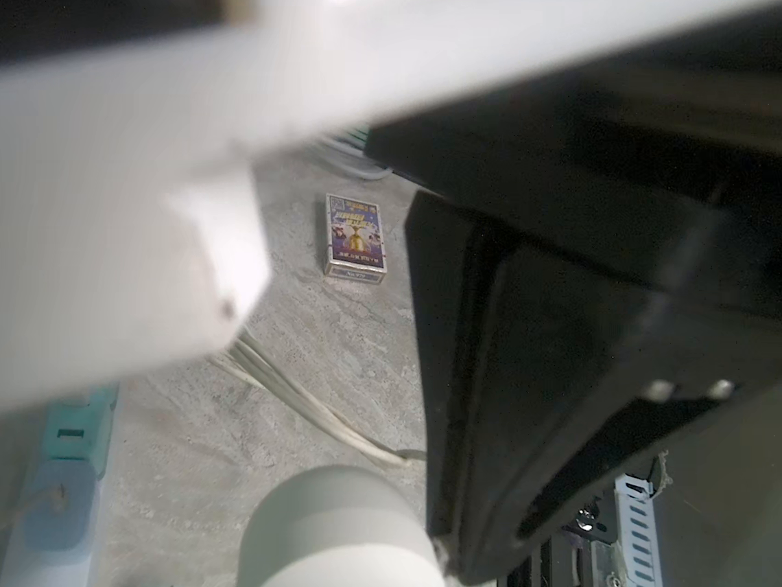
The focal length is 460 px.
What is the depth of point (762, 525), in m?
0.458
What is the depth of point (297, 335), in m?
0.404
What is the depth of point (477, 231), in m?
0.078
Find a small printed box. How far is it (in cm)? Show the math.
Pixel: (356, 250)
Edges: (327, 238), (382, 239)
Size in the image = sqrt((382 - 327)^2 + (239 - 238)^2) = 55 px
Actual size: about 5.7 cm
Depth = focal length * actual size / size in the image = 460 * 5.7 / 55 = 47.7 cm
